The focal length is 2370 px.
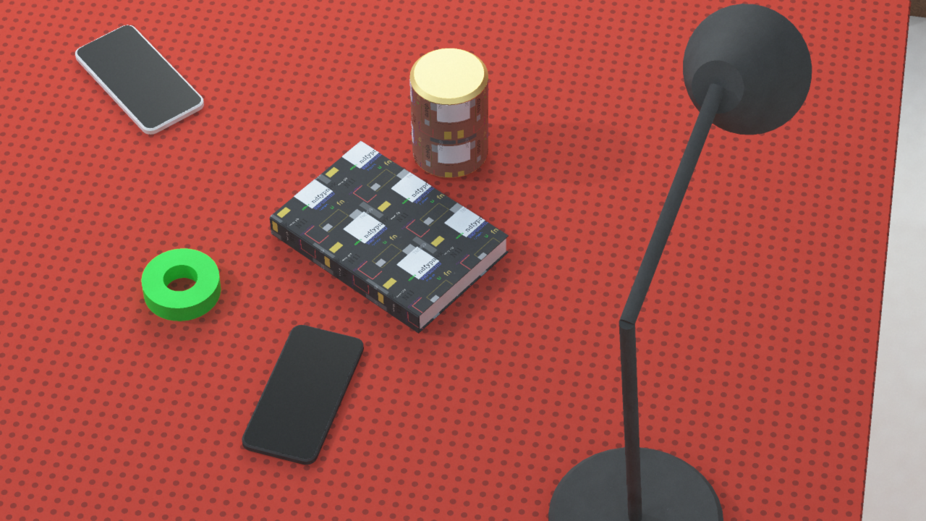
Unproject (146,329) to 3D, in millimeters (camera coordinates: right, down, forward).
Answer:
(-290, 63, 2178)

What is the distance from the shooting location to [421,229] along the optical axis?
2222 millimetres

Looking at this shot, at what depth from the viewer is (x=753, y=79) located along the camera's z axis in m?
1.768

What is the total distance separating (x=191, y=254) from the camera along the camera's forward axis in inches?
87.06

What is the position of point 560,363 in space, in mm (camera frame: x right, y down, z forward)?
(88, 93, 2149)

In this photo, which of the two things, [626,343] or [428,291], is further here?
[428,291]

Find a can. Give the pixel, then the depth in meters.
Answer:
(449, 112), 2.221 meters

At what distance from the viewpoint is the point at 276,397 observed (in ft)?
6.944

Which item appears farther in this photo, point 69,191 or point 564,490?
point 69,191

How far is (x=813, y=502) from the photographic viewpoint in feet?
6.722

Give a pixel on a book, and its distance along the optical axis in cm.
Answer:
[389,236], 221.6 cm

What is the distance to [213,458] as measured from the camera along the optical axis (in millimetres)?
2084

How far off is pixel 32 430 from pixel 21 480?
0.054 metres

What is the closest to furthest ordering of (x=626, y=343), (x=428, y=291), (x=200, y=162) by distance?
(x=626, y=343) → (x=428, y=291) → (x=200, y=162)

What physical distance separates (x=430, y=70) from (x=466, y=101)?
0.164 ft

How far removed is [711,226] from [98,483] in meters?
0.627

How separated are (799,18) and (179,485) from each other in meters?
0.826

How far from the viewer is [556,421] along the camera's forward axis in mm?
2107

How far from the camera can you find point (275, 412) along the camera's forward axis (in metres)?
2.106
